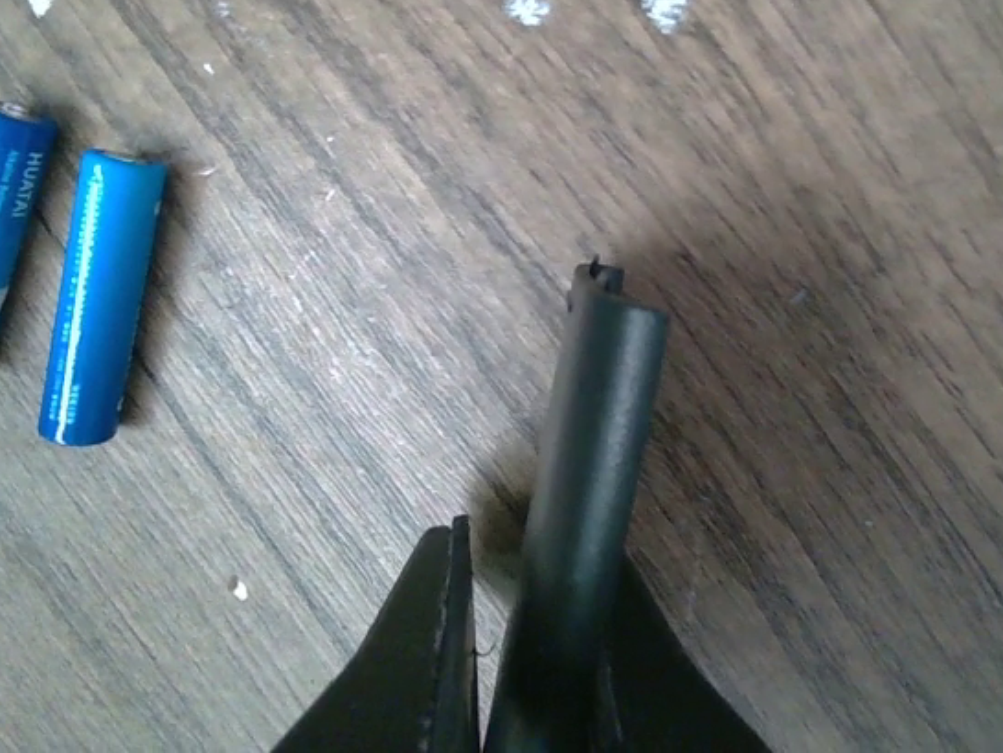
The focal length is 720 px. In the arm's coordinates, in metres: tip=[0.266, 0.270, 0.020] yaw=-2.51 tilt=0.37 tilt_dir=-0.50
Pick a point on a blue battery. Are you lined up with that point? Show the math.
Blue battery: pixel (118, 191)
Spot straight below the gripper: (557, 570)
Offset right in the image ≈ -0.061 m
Offset up in the image ≈ 0.051 m
Image right, in the arm's axes = (cos(yaw), sin(yaw)) = (cos(-2.51), sin(-2.51)) = (-0.807, -0.590)
Image up, in the arm's axes = (-sin(yaw), cos(yaw)) = (0.590, -0.807)
Move = offset right × image right + offset up × image up = -0.061 × (-0.807, -0.590) + 0.051 × (0.590, -0.807) = (0.079, -0.005) m
New position = tip + move = (0.266, 0.270) + (0.079, -0.005) = (0.345, 0.265) m
Distance to move = √(0.079² + (-0.005)²) = 0.079 m
Lined up (within 0.02 m)? 0.079 ≥ 0.02, so no
